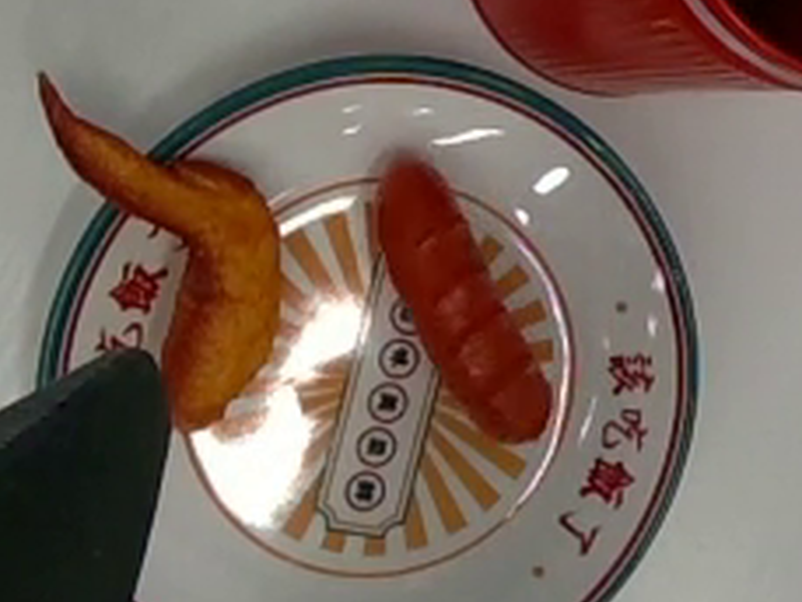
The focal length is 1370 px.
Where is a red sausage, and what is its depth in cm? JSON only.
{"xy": [436, 267], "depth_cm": 40.5}
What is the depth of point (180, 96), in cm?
40.2
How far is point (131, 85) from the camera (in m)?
0.396
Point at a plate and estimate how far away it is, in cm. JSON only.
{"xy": [358, 561], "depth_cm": 42.5}
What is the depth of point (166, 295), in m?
0.392
